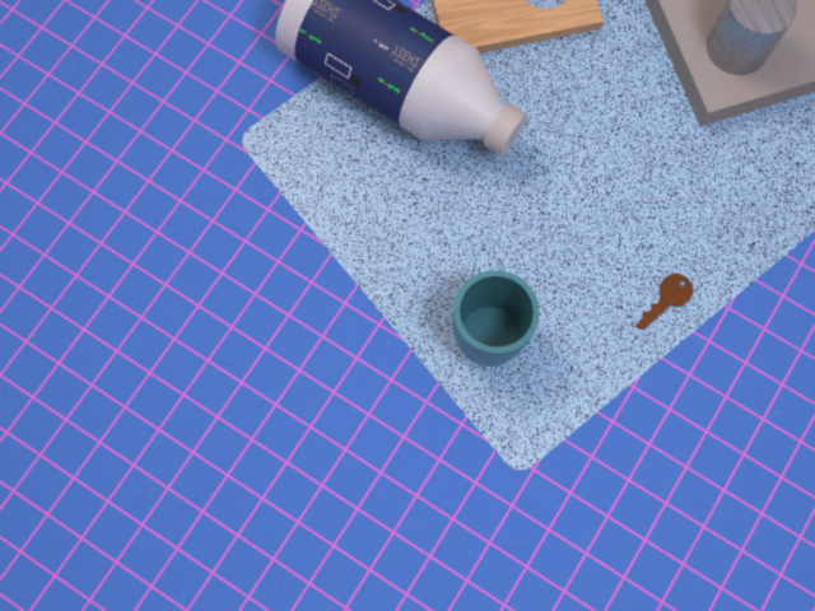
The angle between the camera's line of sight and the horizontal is 74°.
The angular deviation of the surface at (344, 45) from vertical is 52°.
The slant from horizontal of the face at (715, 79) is 0°.
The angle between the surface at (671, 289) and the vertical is 90°.
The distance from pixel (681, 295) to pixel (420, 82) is 21 cm.
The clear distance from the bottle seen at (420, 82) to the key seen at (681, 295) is 13 cm.
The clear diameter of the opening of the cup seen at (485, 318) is 4 cm.
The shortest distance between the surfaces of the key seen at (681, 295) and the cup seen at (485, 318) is 7 cm.
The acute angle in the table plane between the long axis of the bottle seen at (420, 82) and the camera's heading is 56°.
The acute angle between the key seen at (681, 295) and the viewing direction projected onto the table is 46°.
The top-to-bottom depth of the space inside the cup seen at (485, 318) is 5 cm.
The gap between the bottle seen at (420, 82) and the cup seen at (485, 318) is 8 cm.
